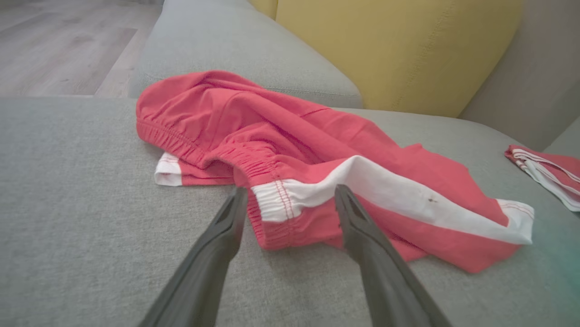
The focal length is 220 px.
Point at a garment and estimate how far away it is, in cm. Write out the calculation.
Pixel: (246, 136)
Opposite edges: (137, 123), (514, 251)
Apparent span = sqrt((514 - 137)**2 + (251 - 123)**2) = 398 px
Actual span ~ 32.8 cm
Depth = focal length * actual span / apparent span = 220 * 32.8 / 398 = 18.1 cm
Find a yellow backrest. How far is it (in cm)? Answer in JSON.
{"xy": [415, 49], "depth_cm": 51.3}
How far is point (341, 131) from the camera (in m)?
0.200
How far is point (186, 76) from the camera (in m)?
0.199
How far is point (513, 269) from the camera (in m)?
0.177
